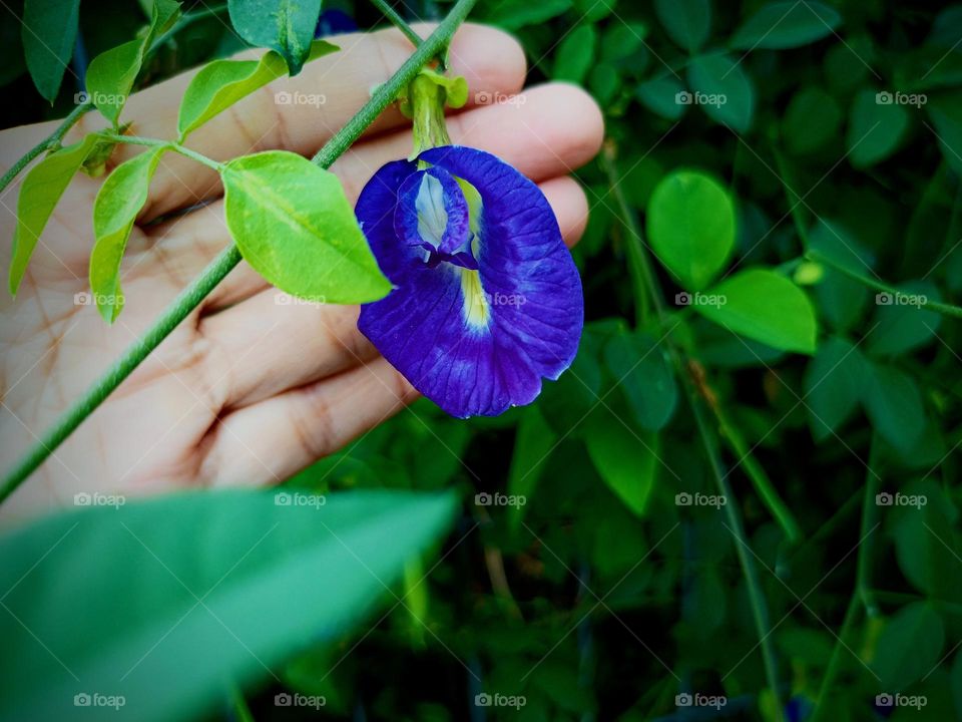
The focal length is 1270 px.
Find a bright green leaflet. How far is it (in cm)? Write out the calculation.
Pixel: (118, 228)
Endpoints: (100, 314), (136, 155)
Apparent span = √((136 − 100)² + (314 − 155)²) = 163 px
Real span ≈ 2.3 cm
Depth = focal length × real span ÷ apparent span = 1270 × 2.3 ÷ 163 = 17.9 cm
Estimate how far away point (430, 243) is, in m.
0.21
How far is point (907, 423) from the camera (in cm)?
25.7
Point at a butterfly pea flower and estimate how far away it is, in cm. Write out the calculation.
Pixel: (470, 280)
Endpoints: (424, 151), (512, 404)
Apparent span = √((512 − 424)² + (404 − 151)²) = 268 px
Real span ≈ 4.5 cm
Depth = focal length × real span ÷ apparent span = 1270 × 4.5 ÷ 268 = 21.3 cm
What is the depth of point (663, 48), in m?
0.27
